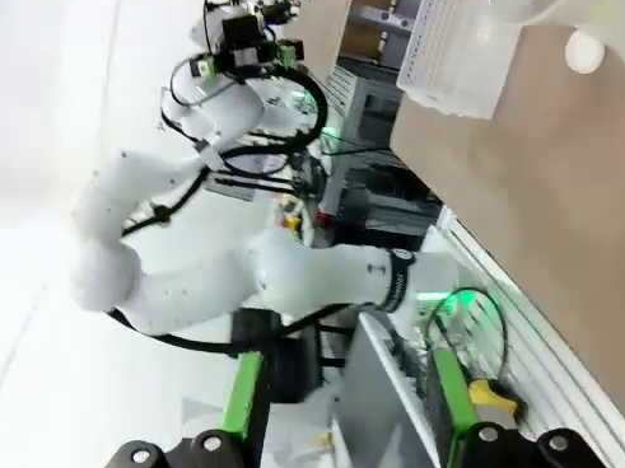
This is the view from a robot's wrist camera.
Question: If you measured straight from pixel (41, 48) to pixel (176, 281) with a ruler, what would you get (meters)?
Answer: Straight line: 3.669 meters.

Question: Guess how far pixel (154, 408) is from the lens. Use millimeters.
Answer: Roughly 2622 millimeters from the viewpoint.

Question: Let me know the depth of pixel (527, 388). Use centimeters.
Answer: 64.0 centimeters.

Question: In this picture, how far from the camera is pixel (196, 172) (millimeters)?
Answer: About 793 millimeters from the camera.

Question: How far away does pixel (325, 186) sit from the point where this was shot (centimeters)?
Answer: 193.3 centimeters, roughly.

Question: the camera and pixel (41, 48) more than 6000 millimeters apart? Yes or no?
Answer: No

